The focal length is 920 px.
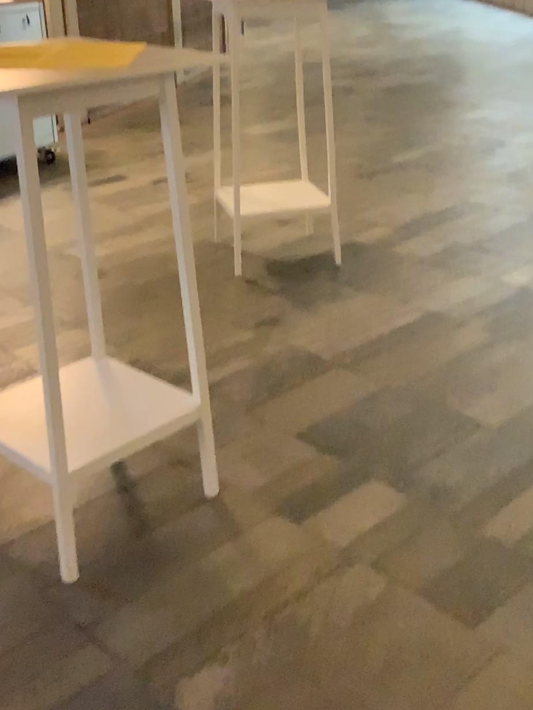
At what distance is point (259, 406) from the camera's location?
3.00 m

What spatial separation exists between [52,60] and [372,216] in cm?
295

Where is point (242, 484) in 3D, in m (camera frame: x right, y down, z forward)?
(-0.07, 0.36, 2.61)

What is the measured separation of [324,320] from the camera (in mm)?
3624

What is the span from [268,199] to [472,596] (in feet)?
7.33

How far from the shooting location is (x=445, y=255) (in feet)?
14.0

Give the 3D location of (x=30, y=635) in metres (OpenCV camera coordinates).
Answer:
(-0.53, 0.63, 2.10)

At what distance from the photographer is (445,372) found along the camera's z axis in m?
3.19

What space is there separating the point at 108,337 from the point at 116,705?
1.92 metres

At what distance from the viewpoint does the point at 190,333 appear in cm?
227

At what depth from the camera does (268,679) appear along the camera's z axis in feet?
6.45

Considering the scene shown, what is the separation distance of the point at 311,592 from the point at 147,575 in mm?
404

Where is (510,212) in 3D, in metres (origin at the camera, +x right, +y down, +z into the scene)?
(1.29, -0.76, 4.82)

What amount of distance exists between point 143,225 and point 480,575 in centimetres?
305

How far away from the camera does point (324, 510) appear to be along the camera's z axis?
2.49 metres

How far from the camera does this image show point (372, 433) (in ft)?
9.31

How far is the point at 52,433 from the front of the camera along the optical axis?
2137 millimetres
